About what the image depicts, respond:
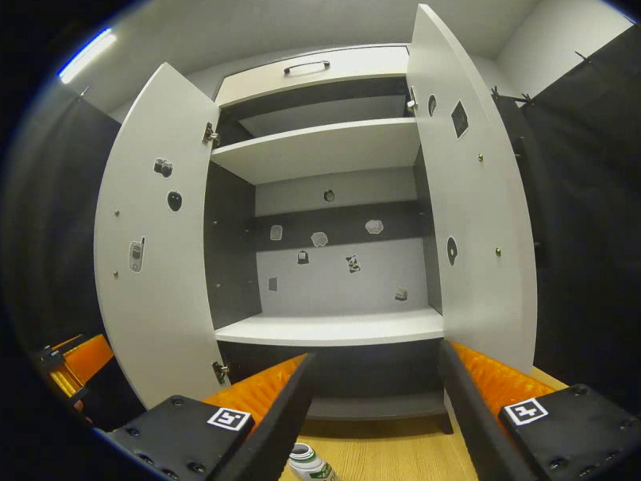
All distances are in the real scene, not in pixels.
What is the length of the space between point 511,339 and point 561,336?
1041 millimetres

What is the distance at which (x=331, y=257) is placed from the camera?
75.0 centimetres

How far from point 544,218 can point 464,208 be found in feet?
2.865

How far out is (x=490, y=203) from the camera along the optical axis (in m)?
0.193

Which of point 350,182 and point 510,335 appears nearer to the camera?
point 510,335

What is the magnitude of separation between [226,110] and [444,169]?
0.588 metres

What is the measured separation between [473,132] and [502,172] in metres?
0.074

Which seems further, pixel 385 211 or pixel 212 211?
pixel 385 211

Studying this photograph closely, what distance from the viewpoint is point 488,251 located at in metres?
0.206

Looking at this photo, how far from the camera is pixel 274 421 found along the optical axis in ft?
0.245

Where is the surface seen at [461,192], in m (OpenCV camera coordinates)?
(0.166, -0.066, 0.264)

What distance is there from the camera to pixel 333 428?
49.2 cm

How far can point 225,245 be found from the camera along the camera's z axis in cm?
62.6

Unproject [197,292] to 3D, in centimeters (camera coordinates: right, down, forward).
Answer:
(-26.5, 12.1, 48.3)

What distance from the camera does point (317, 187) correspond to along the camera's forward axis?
2.546 feet

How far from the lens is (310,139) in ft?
1.678

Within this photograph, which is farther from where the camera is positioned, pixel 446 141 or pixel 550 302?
pixel 550 302
